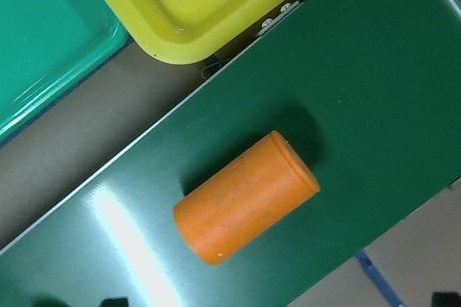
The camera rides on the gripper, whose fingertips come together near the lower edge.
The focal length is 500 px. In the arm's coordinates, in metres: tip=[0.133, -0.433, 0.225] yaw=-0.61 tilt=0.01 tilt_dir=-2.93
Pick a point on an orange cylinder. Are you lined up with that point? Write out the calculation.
Orange cylinder: pixel (267, 181)
Spot straight below the gripper: (262, 199)
Error right in the picture ≈ 0.004 m
Error up in the picture ≈ 0.010 m
Picture right, in the arm's axes = (cos(yaw), sin(yaw)) = (cos(-0.61), sin(-0.61)) = (0.820, -0.573)
Picture up, in the arm's axes = (-sin(yaw), cos(yaw)) = (0.573, 0.820)
Move = error right × picture right + error up × picture up = 0.004 × (0.820, -0.573) + 0.010 × (0.573, 0.820) = (0.009, 0.006) m
Target = tip + move = (0.133, -0.433) + (0.009, 0.006) = (0.142, -0.427) m
Length of the move = √(0.009² + 0.006²) = 0.011 m
Lined up (within 0.02 m)? 0.011 < 0.02, so yes
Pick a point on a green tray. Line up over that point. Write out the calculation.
Green tray: pixel (2, 23)
Spot straight below the gripper: (262, 199)
Error right in the picture ≈ -0.189 m
Error up in the picture ≈ 0.113 m
Picture right, in the arm's axes = (cos(yaw), sin(yaw)) = (cos(-0.61), sin(-0.61)) = (0.820, -0.573)
Picture up, in the arm's axes = (-sin(yaw), cos(yaw)) = (0.573, 0.820)
Move = error right × picture right + error up × picture up = -0.189 × (0.820, -0.573) + 0.113 × (0.573, 0.820) = (-0.090, 0.201) m
Target = tip + move = (0.133, -0.433) + (-0.090, 0.201) = (0.043, -0.232) m
Length of the move = √((-0.090)² + 0.201²) = 0.220 m
Lined up before the move (within 0.02 m)? 0.220 ≥ 0.02, so no
